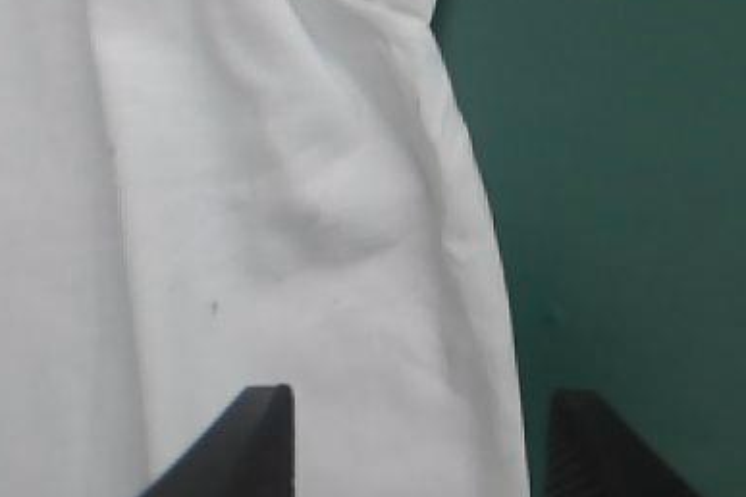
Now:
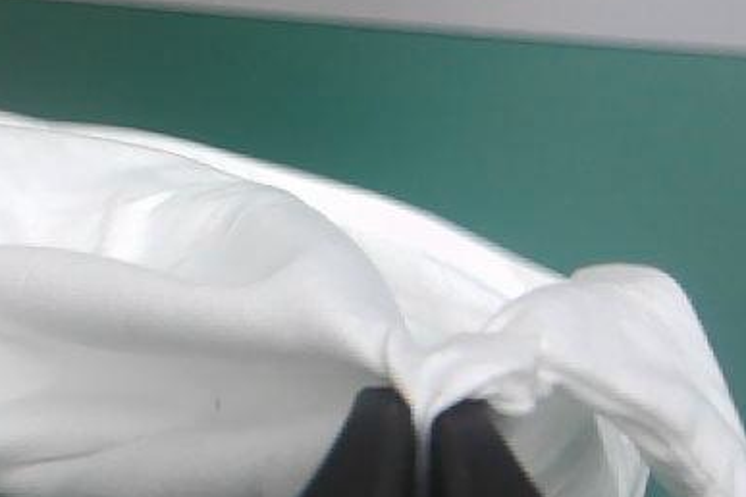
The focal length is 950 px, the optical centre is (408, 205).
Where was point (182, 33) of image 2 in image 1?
out of view
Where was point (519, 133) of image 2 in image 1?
out of view
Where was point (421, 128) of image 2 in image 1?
out of view
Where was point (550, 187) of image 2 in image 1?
out of view
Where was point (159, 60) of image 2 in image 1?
out of view
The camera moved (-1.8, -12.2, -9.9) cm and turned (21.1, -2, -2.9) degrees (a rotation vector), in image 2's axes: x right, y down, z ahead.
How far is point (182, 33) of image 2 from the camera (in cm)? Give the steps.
Same point in image 1: out of view, so can't triangulate
Estimated depth ≈ 53.9 cm
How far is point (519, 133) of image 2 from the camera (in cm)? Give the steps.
Same point in image 1: out of view, so can't triangulate
Estimated depth ≈ 48.6 cm
